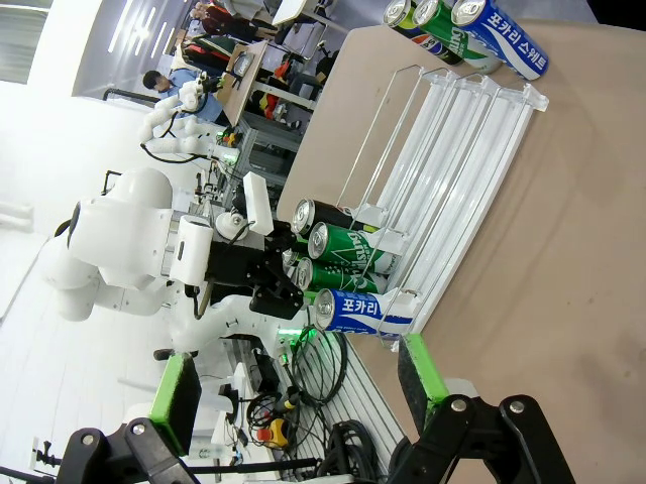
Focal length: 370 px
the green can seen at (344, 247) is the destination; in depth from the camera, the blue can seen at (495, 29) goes farther
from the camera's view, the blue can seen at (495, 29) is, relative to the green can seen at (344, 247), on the right.
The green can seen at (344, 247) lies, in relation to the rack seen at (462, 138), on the left side of it in the image.
